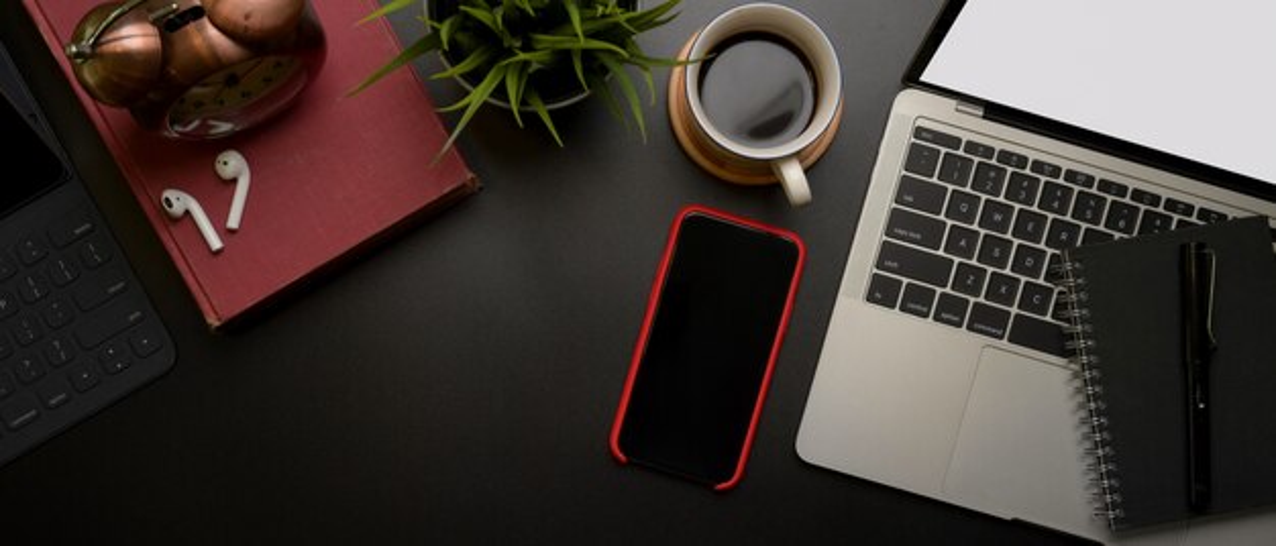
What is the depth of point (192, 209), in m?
0.61
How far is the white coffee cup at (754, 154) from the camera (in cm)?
60.8
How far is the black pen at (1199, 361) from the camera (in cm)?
62.7
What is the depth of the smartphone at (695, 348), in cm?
66.0
